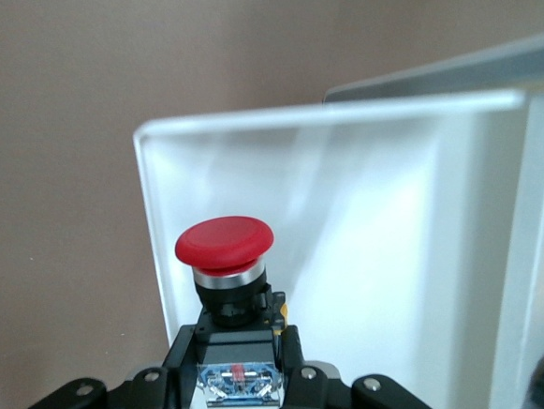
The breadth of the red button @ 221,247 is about 3.7 centimetres.
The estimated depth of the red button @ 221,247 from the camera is 13.3 centimetres.
